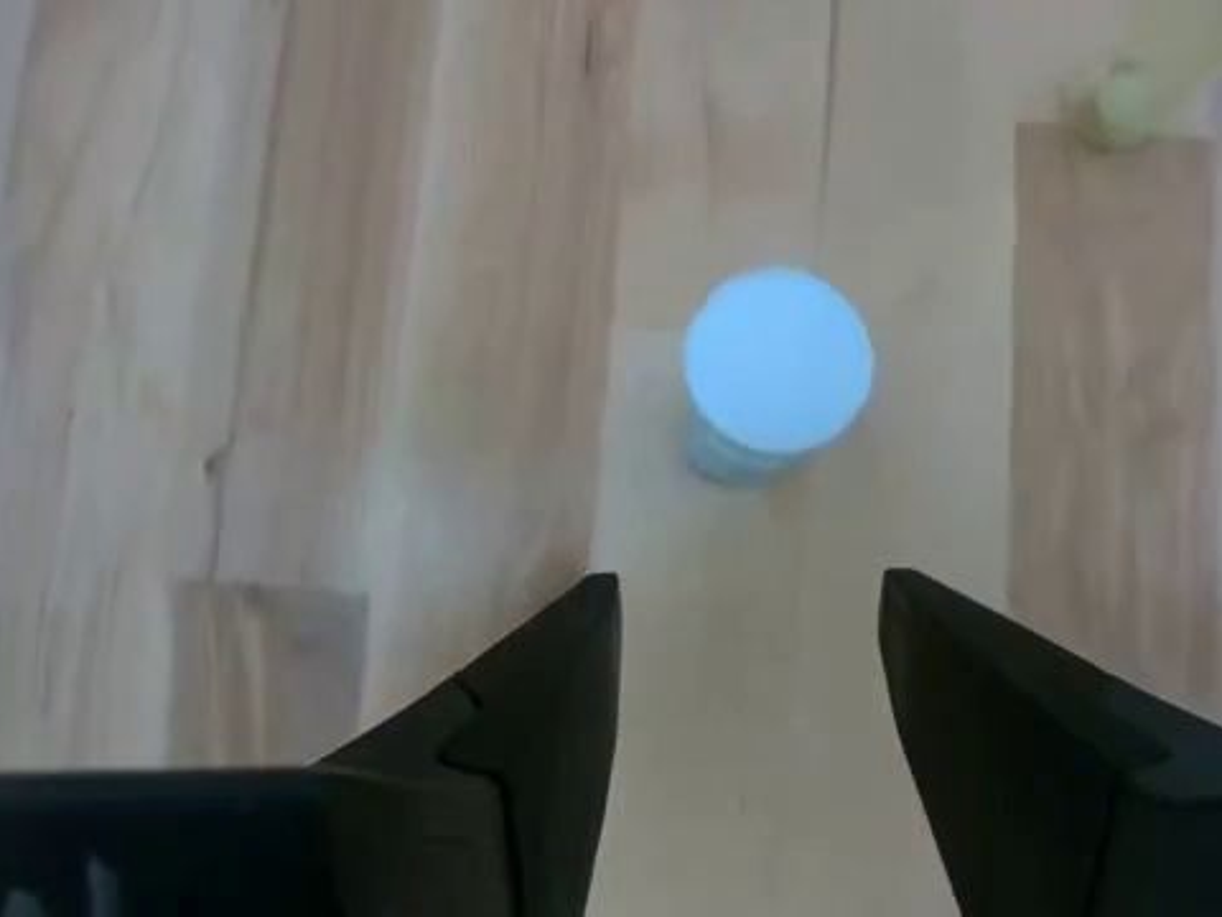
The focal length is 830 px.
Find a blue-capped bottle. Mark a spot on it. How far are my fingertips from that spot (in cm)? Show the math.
Where the fingertips would meet: pixel (751, 612), depth ≈ 11.0 cm
Blue-capped bottle: pixel (780, 370), depth ≈ 11.2 cm
Ahead = object depth - fingertip depth = 11.2 - 11.0 = 0.2 cm
Right of the fingertips ≈ 0.4 cm
Down from the fingertips ≈ -3.2 cm
Straight-line distance = √(ahead² + right² + down²) = √(0.2² + 0.4² + (-3.2)²) = 3.2 cm
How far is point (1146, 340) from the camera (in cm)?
18.1
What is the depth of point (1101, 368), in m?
0.180
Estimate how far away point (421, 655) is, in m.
0.166
